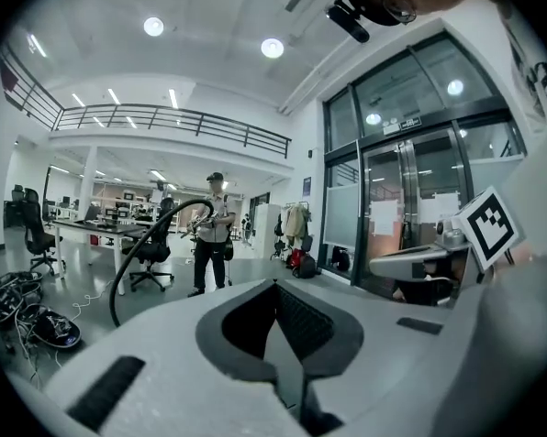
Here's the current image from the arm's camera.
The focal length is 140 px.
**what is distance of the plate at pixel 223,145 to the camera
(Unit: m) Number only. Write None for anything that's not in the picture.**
None

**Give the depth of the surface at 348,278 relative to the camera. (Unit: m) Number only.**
2.43

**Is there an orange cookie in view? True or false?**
false

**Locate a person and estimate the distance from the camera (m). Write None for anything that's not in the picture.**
216,231, 1.63 meters

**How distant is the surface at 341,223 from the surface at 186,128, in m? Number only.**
4.34

